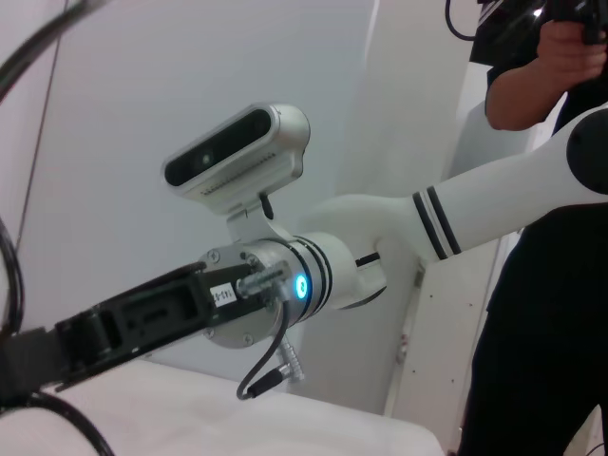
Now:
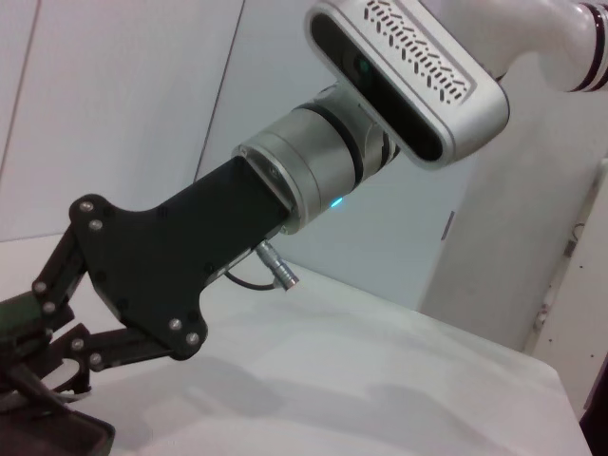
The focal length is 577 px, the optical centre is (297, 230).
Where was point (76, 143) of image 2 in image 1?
out of view
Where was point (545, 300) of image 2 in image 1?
[404, 331]
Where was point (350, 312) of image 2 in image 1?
[215, 415]
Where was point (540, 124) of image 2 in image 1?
[377, 166]
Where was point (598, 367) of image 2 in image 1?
[459, 390]
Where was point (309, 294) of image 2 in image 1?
[165, 402]
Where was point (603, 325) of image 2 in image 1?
[458, 349]
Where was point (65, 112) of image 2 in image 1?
out of view
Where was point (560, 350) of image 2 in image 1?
[424, 379]
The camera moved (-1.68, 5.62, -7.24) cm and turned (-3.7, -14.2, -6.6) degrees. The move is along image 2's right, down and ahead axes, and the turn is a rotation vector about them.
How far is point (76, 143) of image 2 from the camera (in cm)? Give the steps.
In image 1: out of view, so can't triangulate
Depth ≈ 63.0 cm
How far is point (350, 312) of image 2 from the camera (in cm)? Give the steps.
In image 1: (215, 415)
Lens distortion: small
Corrected for the turn = (215, 415) rotated by (3.7, 14.2, 6.6) degrees = (341, 371)
Disparity in y = 371 - 312 = 59 px
Pixels from centre = 371 - 230 = 141 px
Depth = (focal length · move down - pixels from centre · move ahead) / disparity = (577 · 5.62 - 141 · (-7.24)) / 59 = (3242.74 - (-1020.84)) / 59 = 4263.58 / 59 = 72.3 cm
